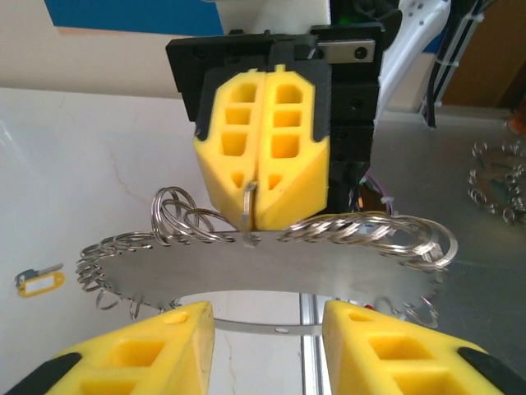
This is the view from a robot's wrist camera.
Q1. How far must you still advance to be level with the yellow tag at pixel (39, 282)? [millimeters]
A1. Approximately 238 millimeters.

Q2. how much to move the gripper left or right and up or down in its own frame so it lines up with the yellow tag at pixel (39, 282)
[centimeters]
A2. Left 27.9 centimeters / down 19.4 centimeters.

